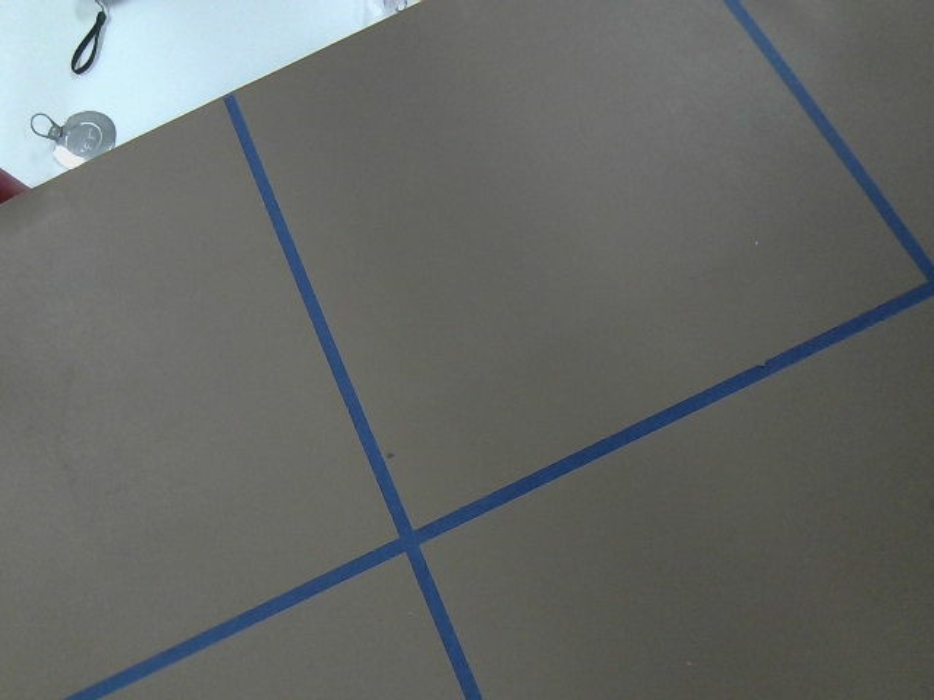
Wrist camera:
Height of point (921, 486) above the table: 0.000 m
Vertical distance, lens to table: 0.473 m
